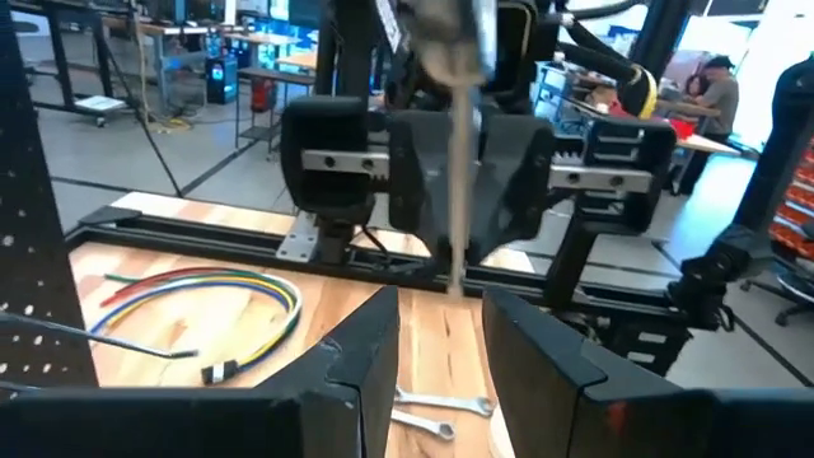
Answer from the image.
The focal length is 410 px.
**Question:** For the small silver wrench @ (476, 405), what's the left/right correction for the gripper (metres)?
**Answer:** right by 0.062 m

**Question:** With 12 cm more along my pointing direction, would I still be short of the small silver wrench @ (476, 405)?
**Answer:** yes

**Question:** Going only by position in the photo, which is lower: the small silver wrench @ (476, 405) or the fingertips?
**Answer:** the small silver wrench @ (476, 405)

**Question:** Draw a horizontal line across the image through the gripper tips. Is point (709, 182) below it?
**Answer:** no

